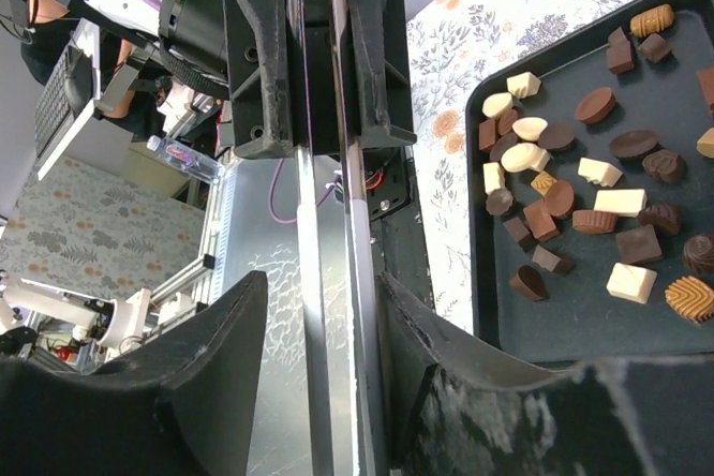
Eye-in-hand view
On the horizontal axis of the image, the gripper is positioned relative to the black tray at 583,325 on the left.
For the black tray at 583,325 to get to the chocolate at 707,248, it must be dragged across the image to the right.
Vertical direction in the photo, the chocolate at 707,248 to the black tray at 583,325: down.
